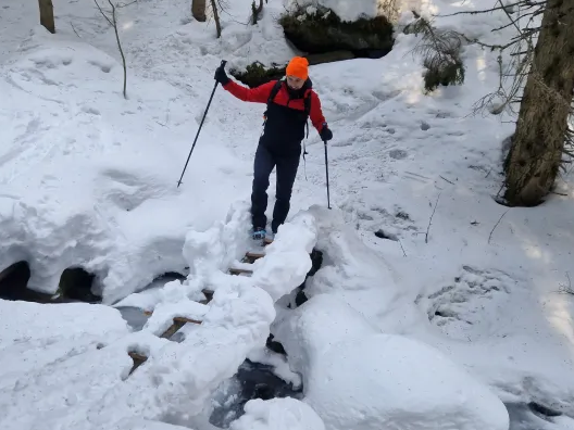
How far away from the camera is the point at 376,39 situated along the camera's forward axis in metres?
11.5

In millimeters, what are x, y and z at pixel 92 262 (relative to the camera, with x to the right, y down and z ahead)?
(-2298, 560, 5995)

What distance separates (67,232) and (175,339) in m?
2.38

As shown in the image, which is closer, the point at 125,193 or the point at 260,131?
the point at 125,193

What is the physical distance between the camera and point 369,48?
11587 mm

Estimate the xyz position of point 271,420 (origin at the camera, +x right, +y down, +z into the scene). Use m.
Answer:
(-0.11, 1.43, 3.56)

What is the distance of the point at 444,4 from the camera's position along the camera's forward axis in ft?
39.9

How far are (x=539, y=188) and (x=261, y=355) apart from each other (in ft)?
15.3

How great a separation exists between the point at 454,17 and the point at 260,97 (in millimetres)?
8077

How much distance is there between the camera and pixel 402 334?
560cm

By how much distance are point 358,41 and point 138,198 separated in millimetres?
6953

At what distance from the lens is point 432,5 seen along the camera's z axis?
11.7 m

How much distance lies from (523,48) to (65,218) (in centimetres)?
851

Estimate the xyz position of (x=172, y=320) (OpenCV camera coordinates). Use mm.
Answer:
(-1012, 934, 4490)

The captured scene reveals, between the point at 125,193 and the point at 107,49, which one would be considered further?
the point at 107,49

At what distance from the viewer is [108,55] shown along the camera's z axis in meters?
10.8

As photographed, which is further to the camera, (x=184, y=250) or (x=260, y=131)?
(x=260, y=131)

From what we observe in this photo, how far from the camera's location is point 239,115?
10314 mm

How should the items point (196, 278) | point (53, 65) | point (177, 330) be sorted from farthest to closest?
point (53, 65) > point (196, 278) > point (177, 330)

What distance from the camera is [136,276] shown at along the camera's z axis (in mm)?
6149

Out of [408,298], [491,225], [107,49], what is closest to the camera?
[408,298]

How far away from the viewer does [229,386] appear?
15.8 ft

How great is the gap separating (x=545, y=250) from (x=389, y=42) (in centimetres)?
643
